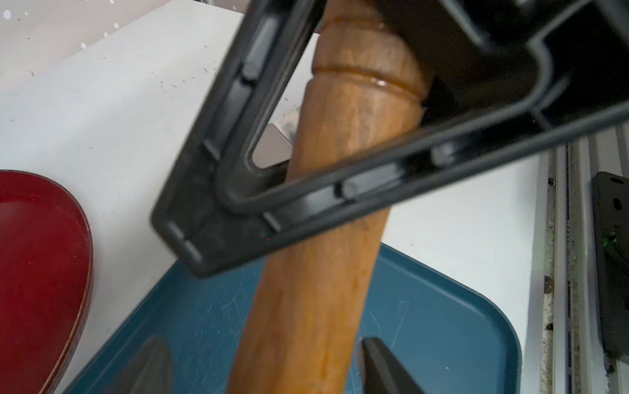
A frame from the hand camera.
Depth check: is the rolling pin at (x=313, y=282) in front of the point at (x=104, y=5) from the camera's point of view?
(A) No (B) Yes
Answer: B
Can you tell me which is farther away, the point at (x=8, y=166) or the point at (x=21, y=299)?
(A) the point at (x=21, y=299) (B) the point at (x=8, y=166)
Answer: B
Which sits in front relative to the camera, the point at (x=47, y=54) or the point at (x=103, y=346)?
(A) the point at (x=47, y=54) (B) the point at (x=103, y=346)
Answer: B
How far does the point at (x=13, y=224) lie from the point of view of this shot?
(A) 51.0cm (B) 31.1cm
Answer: B
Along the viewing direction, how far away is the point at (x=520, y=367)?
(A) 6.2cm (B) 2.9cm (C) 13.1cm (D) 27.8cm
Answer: D
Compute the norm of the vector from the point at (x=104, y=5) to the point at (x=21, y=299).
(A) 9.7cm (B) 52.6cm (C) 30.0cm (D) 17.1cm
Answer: B
